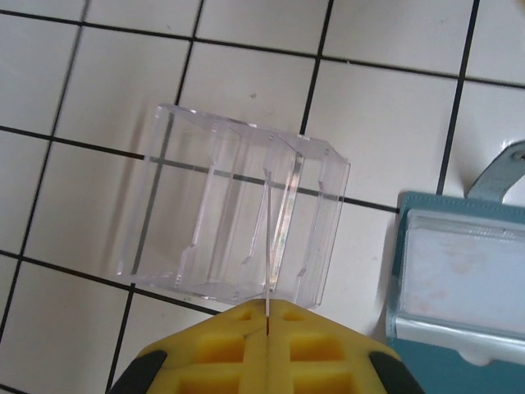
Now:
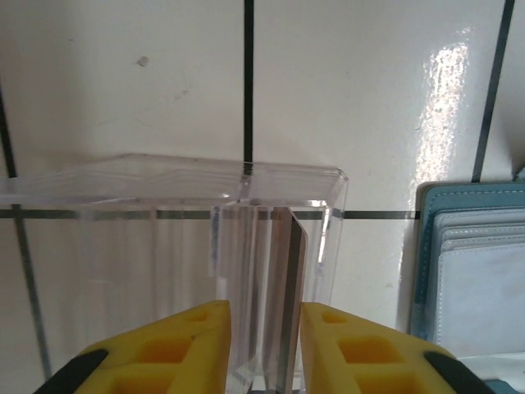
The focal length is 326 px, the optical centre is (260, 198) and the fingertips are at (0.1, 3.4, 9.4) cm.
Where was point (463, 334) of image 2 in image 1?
[423, 297]
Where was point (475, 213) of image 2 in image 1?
[436, 212]
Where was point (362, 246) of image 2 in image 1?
[358, 225]
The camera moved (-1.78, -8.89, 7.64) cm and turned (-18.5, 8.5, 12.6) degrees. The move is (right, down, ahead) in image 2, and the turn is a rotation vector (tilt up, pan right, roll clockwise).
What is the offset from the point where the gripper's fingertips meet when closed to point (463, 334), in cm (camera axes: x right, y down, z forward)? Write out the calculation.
In image 1: (423, 297)
Lens distortion: small
Without the rotation = (423, 297) rotated by (18.5, -8.5, -12.6) degrees = (368, 158)
Disparity in y = 158 − 334 = -176 px
Pixels from centre = 158 − 198 = -40 px
Depth = (focal length × move down − pixels from centre × move ahead) / disparity = (326 × (-8.89) − (-40) × 7.64) / (-176) = (-2898.14 − (-305.6)) / (-176) = -2592.54 / (-176) = 14.7 cm
Right of the camera ≈ 9.3 cm
Down from the camera ≈ 6.2 cm
From the fingertips = (right, down, depth) − fingertips = (9.3, 6.2, 14.7) − (0.1, 3.4, 9.4) = (9.2, 2.8, 5.3) cm
Between the fingers? no
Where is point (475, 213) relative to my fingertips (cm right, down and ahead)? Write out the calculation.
In image 1: (436, 212)
Lens distortion: small
Without the rotation = (436, 212) rotated by (18.5, -8.5, -12.6) degrees = (373, 74)
Disparity in y = 74 − 213 = -139 px
Pixels from centre = 74 − 198 = -124 px
Depth = (focal length × move down − pixels from centre × move ahead) / disparity = (326 × (-8.89) − (-124) × 7.64) / (-139) = (-2898.14 − (-947.36)) / (-139) = -1950.78 / (-139) = 14.0 cm
Right of the camera = (x − centre x) × depth / focal length = (475 − 260) × 14.0 / 326 = 9.2 cm
Down from the camera = (y − centre y) × depth / focal length = (213 − 198) × 14.0 / 326 = 0.6 cm
From the fingertips = (right, down, depth) − fingertips = (9.2, 0.6, 14.0) − (0.1, 3.4, 9.4) = (9.1, -2.8, 4.6) cm
Between the fingers? no
